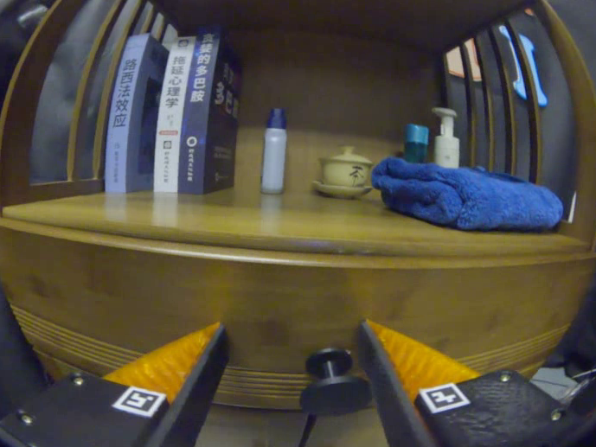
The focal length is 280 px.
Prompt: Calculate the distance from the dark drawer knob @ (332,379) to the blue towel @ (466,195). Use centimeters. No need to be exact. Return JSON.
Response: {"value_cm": 17}

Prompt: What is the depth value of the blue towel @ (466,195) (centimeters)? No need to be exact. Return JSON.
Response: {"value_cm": 19}

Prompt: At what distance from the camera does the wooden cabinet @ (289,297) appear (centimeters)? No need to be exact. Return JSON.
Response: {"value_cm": 14}

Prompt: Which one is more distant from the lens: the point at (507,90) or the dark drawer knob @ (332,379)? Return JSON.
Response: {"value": "point at (507,90)"}

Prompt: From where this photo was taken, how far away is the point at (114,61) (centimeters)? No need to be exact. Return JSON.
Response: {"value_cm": 25}

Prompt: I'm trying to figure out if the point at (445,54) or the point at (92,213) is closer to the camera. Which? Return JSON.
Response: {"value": "point at (92,213)"}

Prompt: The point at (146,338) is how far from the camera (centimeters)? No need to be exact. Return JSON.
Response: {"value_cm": 14}

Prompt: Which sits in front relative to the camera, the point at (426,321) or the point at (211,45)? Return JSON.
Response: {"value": "point at (426,321)"}

